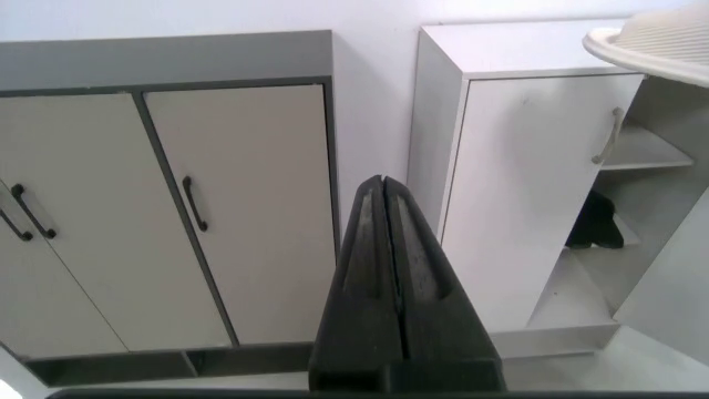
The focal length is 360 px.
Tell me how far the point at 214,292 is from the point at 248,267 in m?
0.10

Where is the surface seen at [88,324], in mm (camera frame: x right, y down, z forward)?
(-561, 252, 748)

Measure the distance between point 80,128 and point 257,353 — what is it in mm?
696

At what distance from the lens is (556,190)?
2.035ft

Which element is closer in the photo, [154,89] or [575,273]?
[154,89]

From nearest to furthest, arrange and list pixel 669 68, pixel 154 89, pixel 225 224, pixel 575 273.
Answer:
pixel 669 68, pixel 154 89, pixel 225 224, pixel 575 273

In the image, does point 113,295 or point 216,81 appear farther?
point 113,295

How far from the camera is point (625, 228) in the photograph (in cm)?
82.8

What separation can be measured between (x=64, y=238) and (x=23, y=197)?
90 mm

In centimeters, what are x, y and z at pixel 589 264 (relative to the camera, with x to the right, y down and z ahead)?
(64.7, 16.4, 98.0)

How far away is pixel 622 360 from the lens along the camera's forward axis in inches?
37.64

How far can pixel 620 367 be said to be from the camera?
94.4cm

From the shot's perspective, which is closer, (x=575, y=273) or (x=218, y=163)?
(x=218, y=163)

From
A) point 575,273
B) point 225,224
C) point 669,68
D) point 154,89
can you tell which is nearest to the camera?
point 669,68

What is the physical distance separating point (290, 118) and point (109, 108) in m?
0.24

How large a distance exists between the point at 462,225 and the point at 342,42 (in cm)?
42.6

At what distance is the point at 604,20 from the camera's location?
0.70 m

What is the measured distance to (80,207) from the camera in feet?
1.86

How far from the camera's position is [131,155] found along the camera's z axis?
521 millimetres

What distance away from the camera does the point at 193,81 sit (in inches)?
18.53

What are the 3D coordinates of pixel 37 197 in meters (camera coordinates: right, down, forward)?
(-0.492, -0.011, 0.551)

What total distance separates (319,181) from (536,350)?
80.0 cm

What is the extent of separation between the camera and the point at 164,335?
789mm
